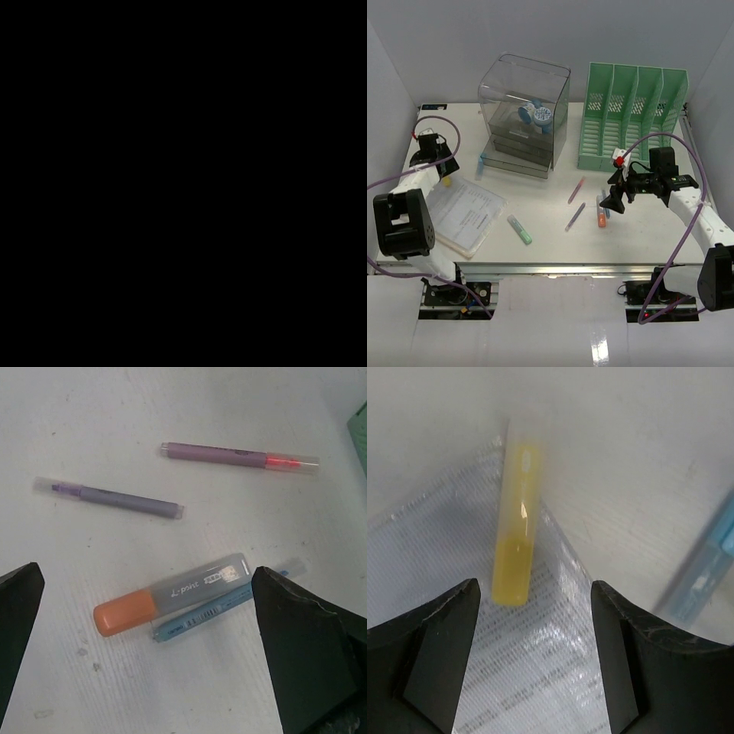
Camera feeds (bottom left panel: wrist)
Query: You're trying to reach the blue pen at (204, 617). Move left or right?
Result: right
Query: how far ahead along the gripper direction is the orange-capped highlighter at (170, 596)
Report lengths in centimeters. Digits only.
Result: 5.2
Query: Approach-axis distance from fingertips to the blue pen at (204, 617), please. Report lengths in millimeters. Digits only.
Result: 40
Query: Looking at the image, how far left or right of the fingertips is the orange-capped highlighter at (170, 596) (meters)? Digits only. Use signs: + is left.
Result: -0.013
